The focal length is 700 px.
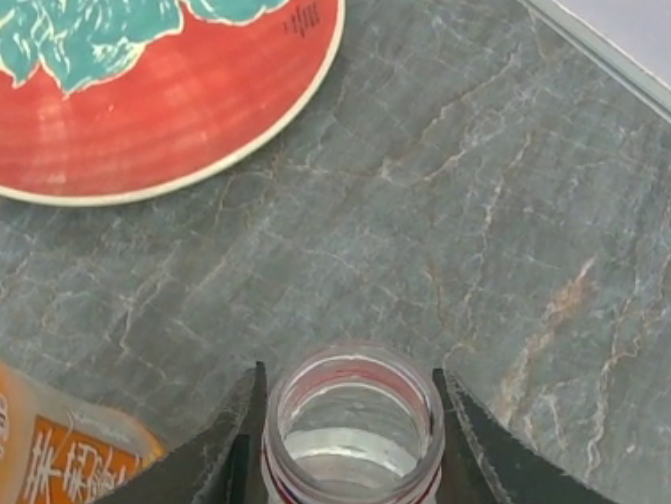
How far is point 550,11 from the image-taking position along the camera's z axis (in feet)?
1.21

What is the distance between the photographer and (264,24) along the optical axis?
34.9 cm

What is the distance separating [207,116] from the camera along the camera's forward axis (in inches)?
12.88

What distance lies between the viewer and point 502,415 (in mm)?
282

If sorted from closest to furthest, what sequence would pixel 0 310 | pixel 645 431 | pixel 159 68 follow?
pixel 645 431 < pixel 0 310 < pixel 159 68

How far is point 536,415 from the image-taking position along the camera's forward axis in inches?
11.06

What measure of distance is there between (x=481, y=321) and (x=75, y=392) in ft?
0.57

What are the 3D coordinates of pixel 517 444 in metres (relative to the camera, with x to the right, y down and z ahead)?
(0.027, 0.029, 0.101)

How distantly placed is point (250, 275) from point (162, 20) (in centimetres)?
14.2

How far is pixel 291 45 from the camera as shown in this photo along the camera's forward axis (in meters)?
0.34

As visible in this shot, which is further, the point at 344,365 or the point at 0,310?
the point at 0,310

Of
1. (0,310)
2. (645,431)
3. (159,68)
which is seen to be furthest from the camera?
(159,68)

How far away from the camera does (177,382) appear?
29.2 cm

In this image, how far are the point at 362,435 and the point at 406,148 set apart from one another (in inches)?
7.75

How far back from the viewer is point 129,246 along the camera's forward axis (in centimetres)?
31.8

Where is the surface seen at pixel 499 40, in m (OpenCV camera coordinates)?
(0.084, -0.109, 0.360)

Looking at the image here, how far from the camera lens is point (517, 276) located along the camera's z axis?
306mm

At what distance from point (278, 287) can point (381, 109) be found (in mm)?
104

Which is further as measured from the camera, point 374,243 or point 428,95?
point 428,95

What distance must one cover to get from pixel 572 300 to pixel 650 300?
3.5 cm

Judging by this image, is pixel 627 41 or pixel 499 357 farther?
pixel 627 41

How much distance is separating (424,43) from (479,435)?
29.1 centimetres

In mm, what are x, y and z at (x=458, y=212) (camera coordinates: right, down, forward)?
(57, -18, 320)
